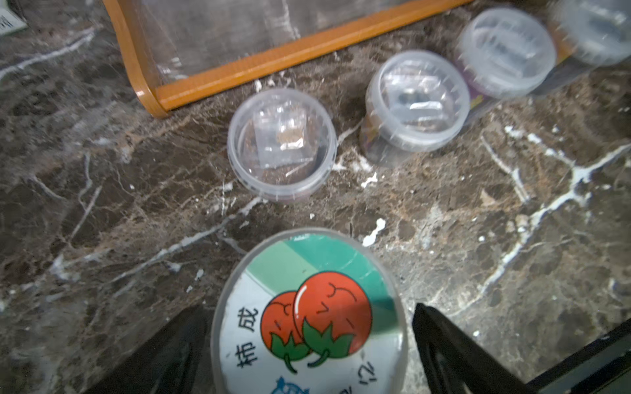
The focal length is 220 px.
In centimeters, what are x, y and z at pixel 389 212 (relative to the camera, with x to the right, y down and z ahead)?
(7.0, 1.8, 19.6)

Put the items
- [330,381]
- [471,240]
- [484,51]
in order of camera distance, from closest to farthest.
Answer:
[330,381], [484,51], [471,240]

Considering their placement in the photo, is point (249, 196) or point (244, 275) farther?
point (249, 196)

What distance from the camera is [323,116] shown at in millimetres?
143

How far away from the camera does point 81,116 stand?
203 mm

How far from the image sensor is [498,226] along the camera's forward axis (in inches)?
7.77

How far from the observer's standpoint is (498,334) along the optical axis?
0.17m

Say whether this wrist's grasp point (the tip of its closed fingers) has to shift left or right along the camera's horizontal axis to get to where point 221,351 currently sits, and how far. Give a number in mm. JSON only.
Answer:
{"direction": "left", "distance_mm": 35}

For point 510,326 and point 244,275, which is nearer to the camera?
point 244,275

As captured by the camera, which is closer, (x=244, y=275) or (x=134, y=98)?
(x=244, y=275)

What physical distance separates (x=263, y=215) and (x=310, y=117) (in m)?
0.09

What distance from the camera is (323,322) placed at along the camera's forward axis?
3.64 inches

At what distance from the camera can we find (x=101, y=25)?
0.23m

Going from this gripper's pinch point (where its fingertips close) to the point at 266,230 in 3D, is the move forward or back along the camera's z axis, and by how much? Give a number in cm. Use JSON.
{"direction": "forward", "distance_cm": 9.1}

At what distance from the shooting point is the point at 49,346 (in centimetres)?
15.8

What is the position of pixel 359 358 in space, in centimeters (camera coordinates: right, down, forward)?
(2.0, 6.4, 9.0)

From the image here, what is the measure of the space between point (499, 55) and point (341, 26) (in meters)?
0.14

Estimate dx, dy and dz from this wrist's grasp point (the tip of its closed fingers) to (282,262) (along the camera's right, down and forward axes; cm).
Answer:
(-1.2, -2.1, 0.2)

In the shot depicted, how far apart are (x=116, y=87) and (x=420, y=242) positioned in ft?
1.03

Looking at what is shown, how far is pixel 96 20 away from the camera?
23.2 cm

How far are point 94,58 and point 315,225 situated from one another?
10.59 inches

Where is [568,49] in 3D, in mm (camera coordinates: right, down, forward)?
(219, -112, 187)

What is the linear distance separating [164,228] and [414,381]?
22.4 centimetres

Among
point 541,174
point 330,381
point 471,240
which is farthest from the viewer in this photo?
point 541,174

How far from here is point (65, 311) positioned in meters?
0.16

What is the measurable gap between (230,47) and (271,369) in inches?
10.29

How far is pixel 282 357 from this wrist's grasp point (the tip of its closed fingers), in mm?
18
